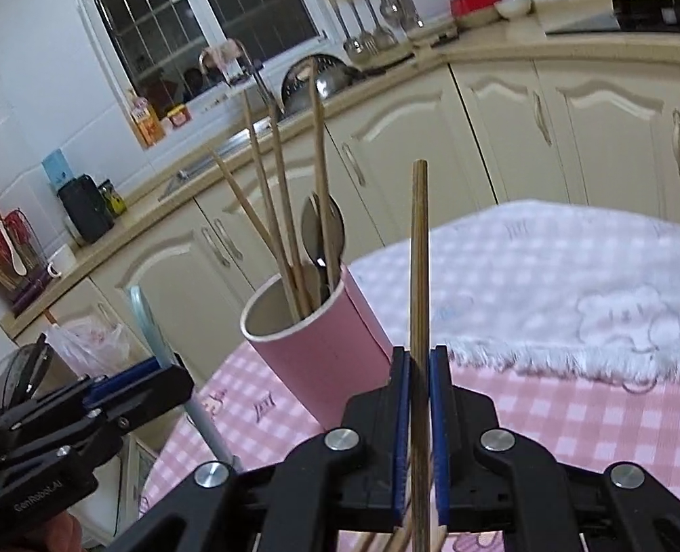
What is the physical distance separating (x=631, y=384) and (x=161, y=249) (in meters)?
1.202

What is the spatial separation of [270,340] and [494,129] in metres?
1.123

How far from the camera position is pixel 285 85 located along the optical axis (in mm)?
1393

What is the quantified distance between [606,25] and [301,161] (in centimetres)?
87.7

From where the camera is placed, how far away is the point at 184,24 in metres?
1.454

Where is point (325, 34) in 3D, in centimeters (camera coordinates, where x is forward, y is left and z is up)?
(159.6, 10.1, 102.9)

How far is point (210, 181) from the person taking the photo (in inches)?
44.52

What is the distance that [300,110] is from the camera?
125.8 centimetres

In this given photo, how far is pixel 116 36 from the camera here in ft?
4.549

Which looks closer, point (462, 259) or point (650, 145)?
point (462, 259)

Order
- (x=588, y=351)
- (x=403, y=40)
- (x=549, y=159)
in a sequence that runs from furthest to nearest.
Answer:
(x=403, y=40) > (x=549, y=159) > (x=588, y=351)

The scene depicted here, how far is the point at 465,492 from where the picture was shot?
0.068 metres

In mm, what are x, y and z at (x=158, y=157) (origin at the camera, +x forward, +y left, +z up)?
(1589, 774, 473)

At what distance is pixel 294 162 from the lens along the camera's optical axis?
117.0 centimetres

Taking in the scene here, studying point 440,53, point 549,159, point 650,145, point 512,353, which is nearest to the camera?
point 512,353

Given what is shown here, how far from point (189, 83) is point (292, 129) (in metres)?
0.791

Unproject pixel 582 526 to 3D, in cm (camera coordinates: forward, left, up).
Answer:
(5.8, -4.2, -4.8)

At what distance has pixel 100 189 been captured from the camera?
4.764 ft

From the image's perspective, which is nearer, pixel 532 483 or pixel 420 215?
pixel 532 483

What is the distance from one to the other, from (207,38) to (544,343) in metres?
1.771

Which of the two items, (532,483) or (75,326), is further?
(75,326)

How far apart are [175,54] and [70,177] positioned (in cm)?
66.5

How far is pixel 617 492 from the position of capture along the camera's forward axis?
0.181 feet
